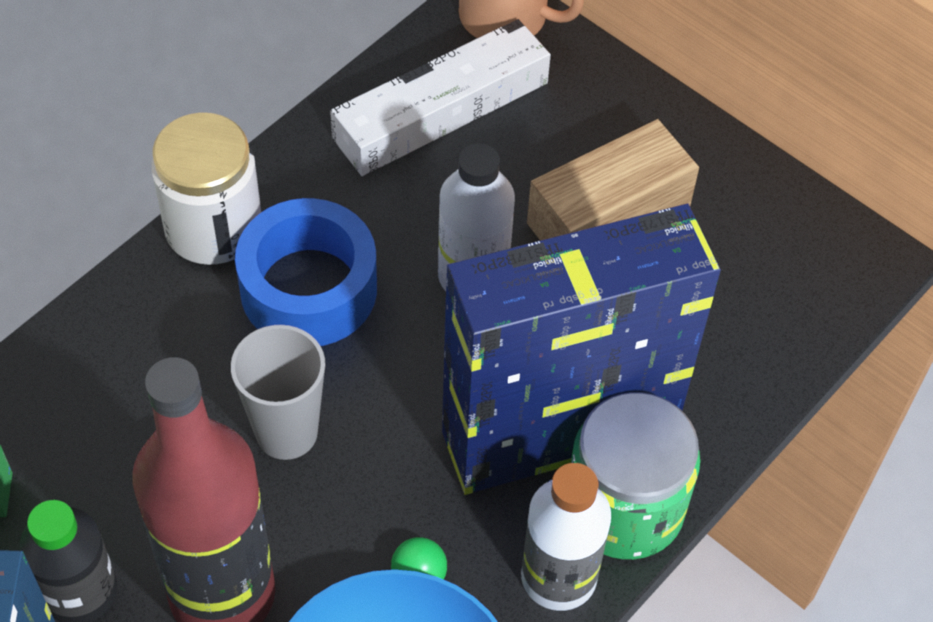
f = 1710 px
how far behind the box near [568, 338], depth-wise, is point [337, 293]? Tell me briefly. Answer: Relative to the box near [568, 338], point [337, 293] is further back by 0.6 feet.
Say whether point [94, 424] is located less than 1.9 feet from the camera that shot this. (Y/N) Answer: N
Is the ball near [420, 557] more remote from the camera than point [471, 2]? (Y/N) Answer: N
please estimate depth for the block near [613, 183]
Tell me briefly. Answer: The distance between the lens and the block near [613, 183] is 4.4 feet.
